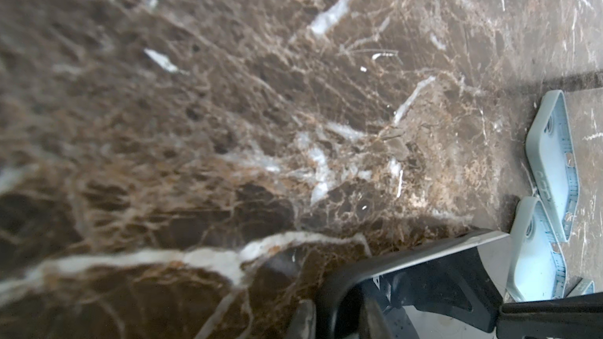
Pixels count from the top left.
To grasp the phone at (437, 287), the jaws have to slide right.
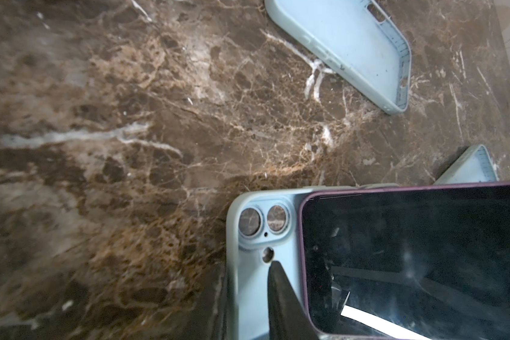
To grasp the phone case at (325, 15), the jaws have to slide right.
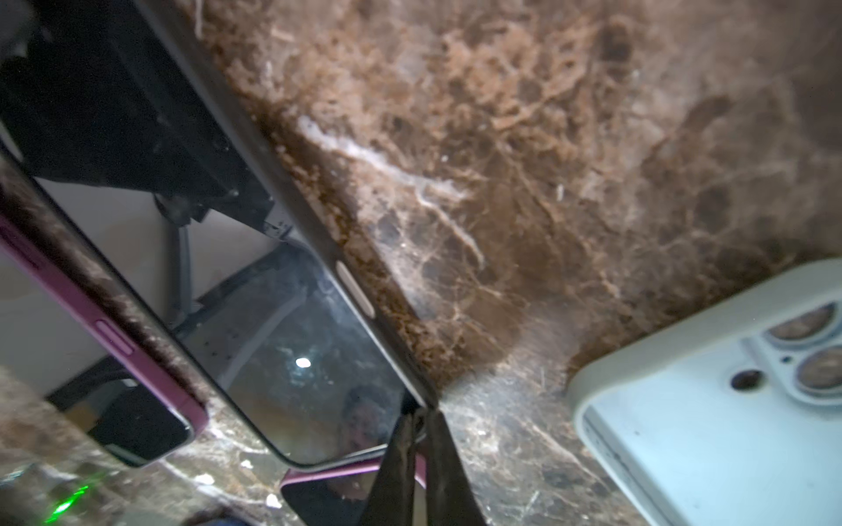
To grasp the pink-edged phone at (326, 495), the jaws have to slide left.
